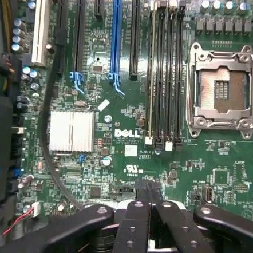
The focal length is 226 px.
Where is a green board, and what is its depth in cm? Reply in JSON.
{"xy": [141, 143], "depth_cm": 24.1}
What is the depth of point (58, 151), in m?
0.239
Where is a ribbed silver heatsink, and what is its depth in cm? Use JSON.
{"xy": [71, 131], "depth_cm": 23.5}
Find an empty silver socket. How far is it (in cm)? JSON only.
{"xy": [221, 90], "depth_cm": 24.2}
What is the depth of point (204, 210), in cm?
10.1
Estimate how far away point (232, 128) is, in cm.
23.5
